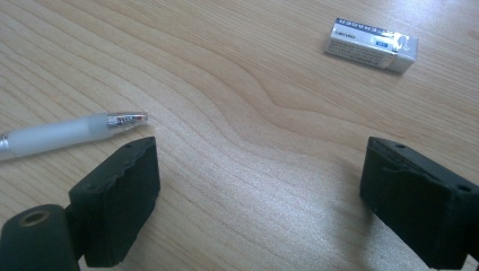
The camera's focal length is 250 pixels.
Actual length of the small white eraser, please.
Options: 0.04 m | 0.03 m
0.04 m
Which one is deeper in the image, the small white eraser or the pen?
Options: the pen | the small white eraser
the small white eraser
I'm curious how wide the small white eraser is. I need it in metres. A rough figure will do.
0.02 m
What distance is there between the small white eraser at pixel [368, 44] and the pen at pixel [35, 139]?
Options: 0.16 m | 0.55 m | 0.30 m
0.16 m
